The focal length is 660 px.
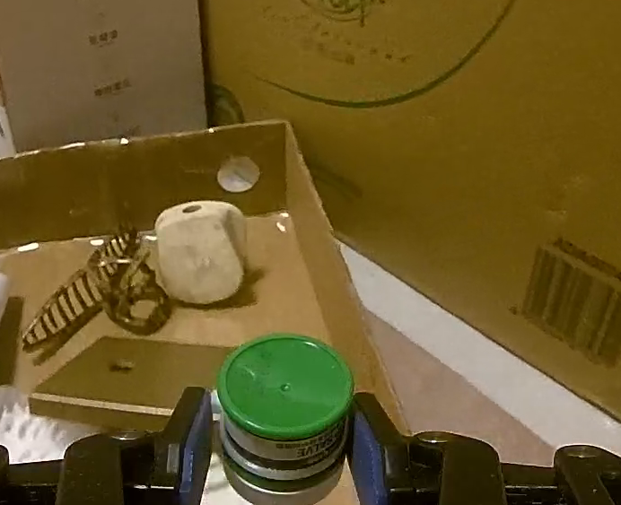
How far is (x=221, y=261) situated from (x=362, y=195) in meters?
0.09

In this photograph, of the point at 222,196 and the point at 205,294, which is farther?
the point at 222,196

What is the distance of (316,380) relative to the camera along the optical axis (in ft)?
0.43

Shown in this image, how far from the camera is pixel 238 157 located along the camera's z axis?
39.1 cm

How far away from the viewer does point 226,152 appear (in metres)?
0.39

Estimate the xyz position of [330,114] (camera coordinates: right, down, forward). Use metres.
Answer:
(0.011, -0.074, 0.354)

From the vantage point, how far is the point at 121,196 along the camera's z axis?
1.269 ft

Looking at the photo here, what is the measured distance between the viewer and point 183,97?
1.388ft

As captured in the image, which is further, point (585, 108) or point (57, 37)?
point (57, 37)

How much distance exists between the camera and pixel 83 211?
386 millimetres

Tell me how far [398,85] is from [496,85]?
0.182 feet

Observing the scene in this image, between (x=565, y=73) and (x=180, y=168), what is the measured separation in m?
0.23

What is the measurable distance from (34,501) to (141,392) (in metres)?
0.18

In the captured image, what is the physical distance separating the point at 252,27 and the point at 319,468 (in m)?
0.30

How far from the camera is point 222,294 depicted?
1.143 ft

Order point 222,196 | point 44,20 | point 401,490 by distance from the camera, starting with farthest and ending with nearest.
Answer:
1. point 222,196
2. point 44,20
3. point 401,490

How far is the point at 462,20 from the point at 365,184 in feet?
0.39

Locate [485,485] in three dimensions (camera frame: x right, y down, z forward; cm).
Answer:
(2.3, 3.0, 8.2)

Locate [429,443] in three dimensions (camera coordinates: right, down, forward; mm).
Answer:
(18, 29, 99)

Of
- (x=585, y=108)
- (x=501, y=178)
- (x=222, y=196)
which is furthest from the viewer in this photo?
(x=222, y=196)

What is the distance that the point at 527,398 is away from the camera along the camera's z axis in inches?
12.26

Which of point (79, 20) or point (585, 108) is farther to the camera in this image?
point (79, 20)

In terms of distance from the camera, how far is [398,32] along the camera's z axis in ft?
0.96
